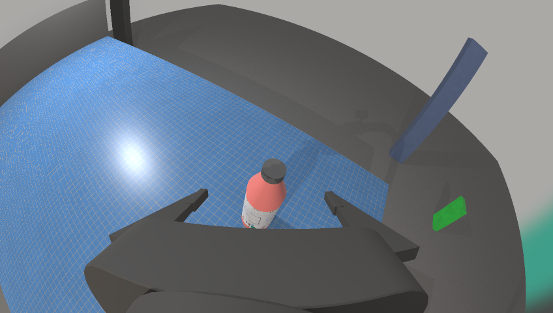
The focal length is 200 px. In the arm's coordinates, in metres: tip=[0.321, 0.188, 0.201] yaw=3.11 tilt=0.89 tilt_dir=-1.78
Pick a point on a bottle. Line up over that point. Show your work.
Bottle: pixel (264, 195)
Where the gripper would land if lowered straight down: (245, 247)
Error right in the image ~ 0.011 m
Error up in the image ~ 0.041 m
Image right, in the arm's axes = (cos(yaw), sin(yaw)) = (cos(3.11), sin(3.11)) = (-1.000, 0.032)
Image up, in the arm's axes = (-sin(yaw), cos(yaw)) = (-0.032, -1.000)
Move = error right * image right + error up * image up = 0.011 * (-1.000, 0.032) + 0.041 * (-0.032, -1.000) = (-0.012, -0.041) m
Target = tip + move = (0.321, 0.188) + (-0.012, -0.041) = (0.309, 0.147) m
Distance to move = sqrt((-0.012)**2 + (-0.041)**2) = 0.043 m
Lined up before moving (within 0.02 m)? 0.043 >= 0.02, so no
